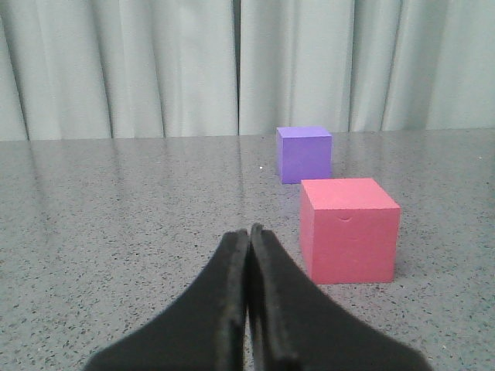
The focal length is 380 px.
[request] As seen in the frame, should the pink-red cube @ (349, 216) be carried up or down to reach the purple cube @ (303, 147)?
[reply] Up
[request] Is the pink-red cube @ (349, 216) narrow enough to fit in the gripper, which opens to 50 millimeters? True or false?
[reply] False
[request] Tell me whether the pink-red cube @ (349, 216) has to head closer to the camera or farther from the camera to reach the purple cube @ (303, 147).
[reply] Farther
